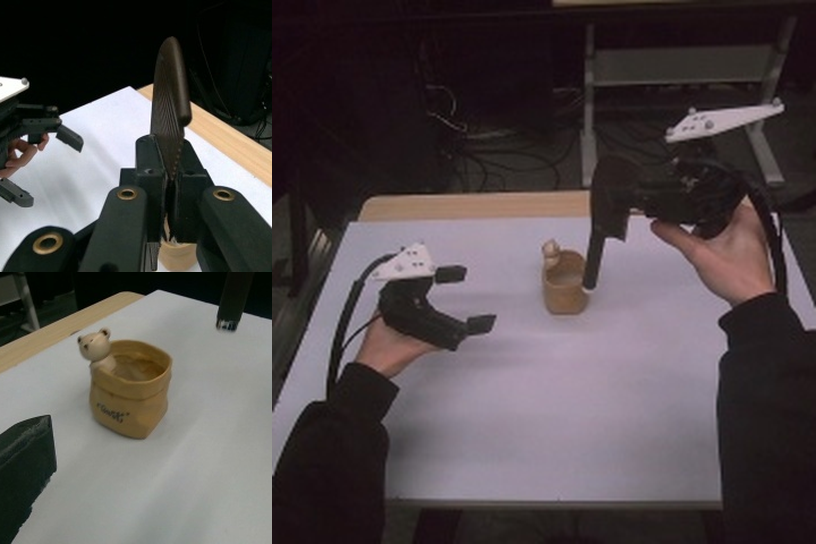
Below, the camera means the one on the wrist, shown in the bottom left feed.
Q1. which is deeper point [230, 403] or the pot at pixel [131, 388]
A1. Point [230, 403].

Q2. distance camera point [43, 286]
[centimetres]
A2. About 197.4 centimetres.

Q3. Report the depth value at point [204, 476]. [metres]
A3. About 0.233 metres.

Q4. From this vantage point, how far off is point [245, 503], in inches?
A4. About 8.4 inches.

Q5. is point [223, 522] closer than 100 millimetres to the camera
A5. No.

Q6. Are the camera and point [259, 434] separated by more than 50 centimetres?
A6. No.

